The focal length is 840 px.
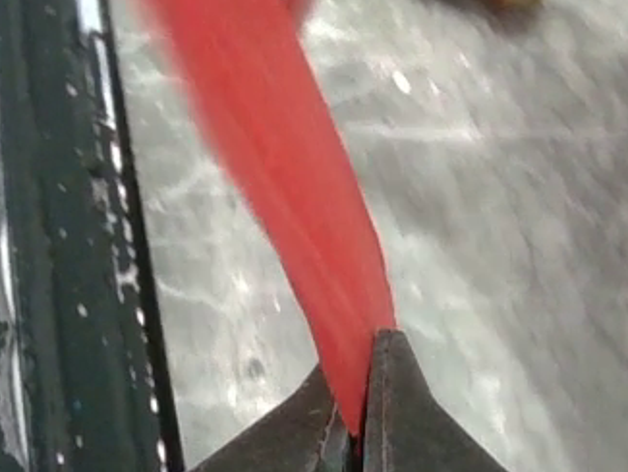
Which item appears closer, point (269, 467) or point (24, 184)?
point (269, 467)

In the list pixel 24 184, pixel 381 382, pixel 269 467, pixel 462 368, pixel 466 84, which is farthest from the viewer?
pixel 24 184

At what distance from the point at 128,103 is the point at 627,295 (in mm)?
256

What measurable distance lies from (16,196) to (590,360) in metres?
0.28

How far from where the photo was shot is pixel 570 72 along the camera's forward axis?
1.182ft

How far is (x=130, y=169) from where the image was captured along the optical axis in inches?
16.37

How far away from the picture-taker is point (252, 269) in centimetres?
37.8

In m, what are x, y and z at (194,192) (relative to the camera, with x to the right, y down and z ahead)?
(-0.054, -0.020, 0.399)

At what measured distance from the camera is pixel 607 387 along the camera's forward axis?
0.31m

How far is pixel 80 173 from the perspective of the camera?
0.42 meters

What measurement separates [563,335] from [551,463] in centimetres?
5.0

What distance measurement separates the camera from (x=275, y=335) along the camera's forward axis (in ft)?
1.19

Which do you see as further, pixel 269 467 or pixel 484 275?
pixel 484 275

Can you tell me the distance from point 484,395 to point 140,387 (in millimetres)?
150

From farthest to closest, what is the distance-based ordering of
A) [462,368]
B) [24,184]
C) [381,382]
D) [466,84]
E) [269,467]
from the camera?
[24,184] > [466,84] > [462,368] > [381,382] > [269,467]

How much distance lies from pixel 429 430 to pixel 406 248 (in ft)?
0.87

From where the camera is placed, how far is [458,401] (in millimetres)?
329

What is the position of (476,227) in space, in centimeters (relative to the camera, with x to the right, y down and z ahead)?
(6.9, -0.4, 35.0)

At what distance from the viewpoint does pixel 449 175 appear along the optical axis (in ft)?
1.19

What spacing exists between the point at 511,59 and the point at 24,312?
0.826 feet

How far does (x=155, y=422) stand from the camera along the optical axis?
36.6 centimetres

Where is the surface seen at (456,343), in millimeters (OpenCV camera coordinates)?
(59, 44, 337)
